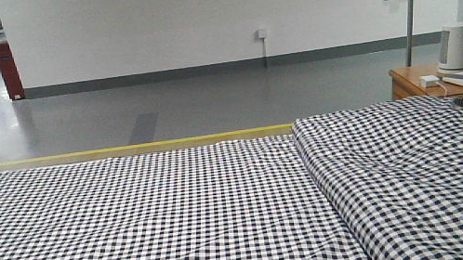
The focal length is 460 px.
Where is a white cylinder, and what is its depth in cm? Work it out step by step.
Location: (456, 39)
Edges: (454, 70), (456, 23)
Apparent size = √((456 − 454)² + (70 − 23)²) = 47 px
Physical size ≈ 18.3 cm
Distance from the camera = focal length × physical size ÷ apparent size = 460 × 18.3 ÷ 47 = 179.1 cm
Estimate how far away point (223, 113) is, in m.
3.54
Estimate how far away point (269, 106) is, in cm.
358.2
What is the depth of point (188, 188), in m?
1.24
